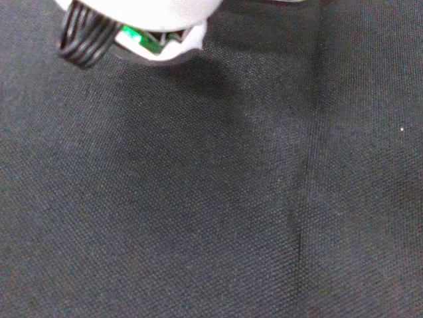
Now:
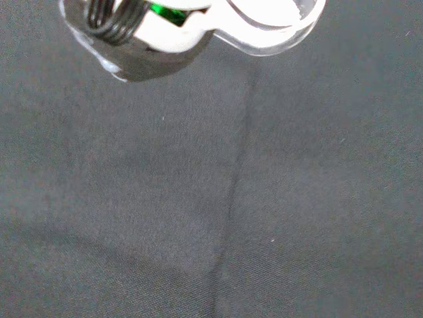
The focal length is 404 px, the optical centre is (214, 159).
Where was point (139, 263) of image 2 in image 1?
[155, 179]
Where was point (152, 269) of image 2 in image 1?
[178, 187]
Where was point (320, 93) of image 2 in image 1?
out of view
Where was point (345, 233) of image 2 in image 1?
out of view
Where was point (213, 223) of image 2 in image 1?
[283, 111]
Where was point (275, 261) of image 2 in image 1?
[408, 166]
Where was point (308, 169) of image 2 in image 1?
out of view
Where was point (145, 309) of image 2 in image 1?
[167, 255]
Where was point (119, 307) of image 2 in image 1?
[119, 253]
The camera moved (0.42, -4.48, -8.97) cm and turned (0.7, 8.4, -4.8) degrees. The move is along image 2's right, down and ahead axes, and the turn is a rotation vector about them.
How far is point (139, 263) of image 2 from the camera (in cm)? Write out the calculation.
Same point in image 1: (155, 179)
Lens distortion: small
Without the rotation = (155, 179) rotated by (-0.7, -8.4, 4.8) degrees = (91, 177)
Parallax in y = 177 - 263 = -86 px
Pixels from centre = 177 - 159 = 18 px
Depth = (focal length * move down - pixels from centre * move ahead) / parallax = (404 * (-4.48) - 18 * (-8.97)) / (-86) = (-1809.92 - (-161.46)) / (-86) = -1648.46 / (-86) = 19.2 cm
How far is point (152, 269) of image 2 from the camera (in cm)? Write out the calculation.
Same point in image 1: (178, 187)
Lens distortion: small
Without the rotation = (178, 187) rotated by (-0.7, -8.4, 4.8) degrees = (115, 187)
Parallax in y = 187 - 269 = -82 px
Pixels from centre = 187 - 159 = 28 px
Depth = (focal length * move down - pixels from centre * move ahead) / parallax = (404 * (-4.48) - 28 * (-8.97)) / (-82) = (-1809.92 - (-251.16)) / (-82) = -1558.76 / (-82) = 19.0 cm
